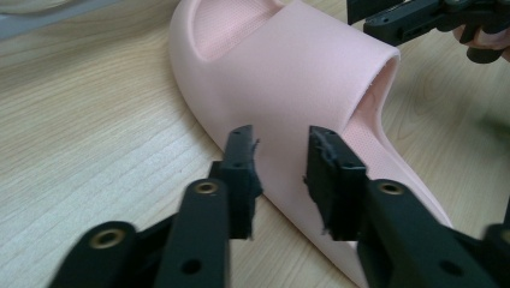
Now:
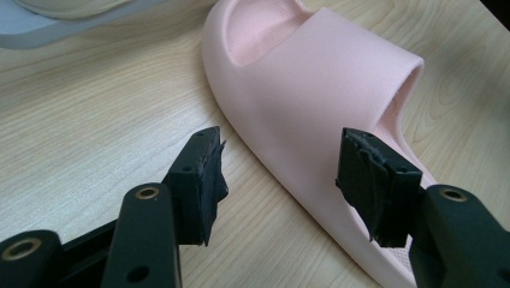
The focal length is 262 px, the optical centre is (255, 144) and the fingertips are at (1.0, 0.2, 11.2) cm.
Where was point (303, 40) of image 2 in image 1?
[272, 32]
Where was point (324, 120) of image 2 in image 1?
[294, 117]
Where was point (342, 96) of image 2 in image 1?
[312, 90]
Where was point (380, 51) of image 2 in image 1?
[352, 41]
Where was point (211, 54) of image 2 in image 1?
[177, 50]
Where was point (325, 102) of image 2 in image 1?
[295, 97]
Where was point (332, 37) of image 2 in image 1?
[302, 29]
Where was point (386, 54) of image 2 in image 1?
[359, 45]
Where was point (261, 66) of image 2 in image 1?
[228, 61]
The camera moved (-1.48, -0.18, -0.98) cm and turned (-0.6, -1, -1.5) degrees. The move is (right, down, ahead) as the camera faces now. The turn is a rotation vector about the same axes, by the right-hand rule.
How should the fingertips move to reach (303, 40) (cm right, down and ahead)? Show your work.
Match in image 1: (272, 32)
Lens distortion: small
Without the rotation = (272, 32) rotated by (0.6, 1, 1.5) degrees = (280, 29)
Shift in x = 280 - 303 = -23 px
Pixels from centre = 280 - 255 = 25 px
Depth = (focal length * move right - pixels from centre * move ahead) / shift = (262 * (-1.48) - 25 * (-0.98)) / (-23) = (-387.76 - (-24.5)) / (-23) = -363.26 / (-23) = 15.8 cm
Right of the camera = (x - centre x) * depth / focal length = (303 - 255) * 15.8 / 262 = 2.9 cm
Down from the camera = (y - centre y) * depth / focal length = (40 - 144) * 15.8 / 262 = -6.3 cm
From the fingertips = (right, down, depth) - fingertips = (2.9, -6.3, 15.8) - (1.0, 0.2, 11.2) = (1.9, -6.5, 4.6) cm
Is that point where the fingertips would close? no
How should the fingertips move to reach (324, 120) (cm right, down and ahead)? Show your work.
Match in image 1: (294, 117)
Lens distortion: small
Without the rotation = (294, 117) rotated by (0.6, 1, 1.5) degrees = (299, 115)
Shift in x = 299 - 324 = -25 px
Pixels from centre = 299 - 255 = 44 px
Depth = (focal length * move right - pixels from centre * move ahead) / shift = (262 * (-1.48) - 44 * (-0.98)) / (-25) = (-387.76 - (-43.12)) / (-25) = -344.64 / (-25) = 13.8 cm
Right of the camera = (x - centre x) * depth / focal length = (324 - 255) * 13.8 / 262 = 3.6 cm
Down from the camera = (y - centre y) * depth / focal length = (120 - 144) * 13.8 / 262 = -1.3 cm
From the fingertips = (right, down, depth) - fingertips = (3.6, -1.3, 13.8) - (1.0, 0.2, 11.2) = (2.6, -1.5, 2.6) cm
Is that point where the fingertips would close? no
